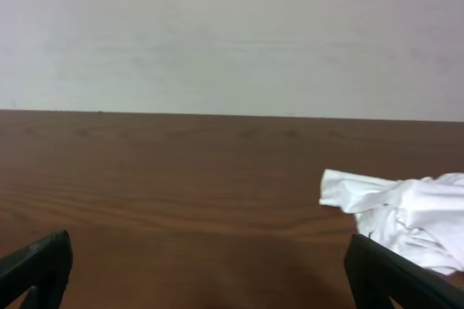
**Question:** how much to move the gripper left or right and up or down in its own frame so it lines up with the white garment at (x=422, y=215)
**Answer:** It's 22.9 centimeters right and 11.4 centimeters down in the gripper's frame.

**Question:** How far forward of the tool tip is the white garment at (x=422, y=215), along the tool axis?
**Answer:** 17.3 centimeters more.

